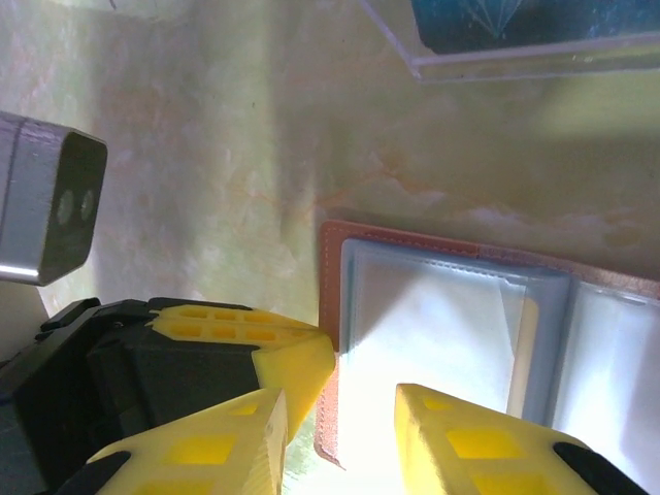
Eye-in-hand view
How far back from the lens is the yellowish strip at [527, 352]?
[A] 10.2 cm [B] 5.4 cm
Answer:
A
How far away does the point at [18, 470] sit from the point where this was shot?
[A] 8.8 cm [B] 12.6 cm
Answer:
A
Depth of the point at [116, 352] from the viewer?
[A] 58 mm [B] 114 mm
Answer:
B
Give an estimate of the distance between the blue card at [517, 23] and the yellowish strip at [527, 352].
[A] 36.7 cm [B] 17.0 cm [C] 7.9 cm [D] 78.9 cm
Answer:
C
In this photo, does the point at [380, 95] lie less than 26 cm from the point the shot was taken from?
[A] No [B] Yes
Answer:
B
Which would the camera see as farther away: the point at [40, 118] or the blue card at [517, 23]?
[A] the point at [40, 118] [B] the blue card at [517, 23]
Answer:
A
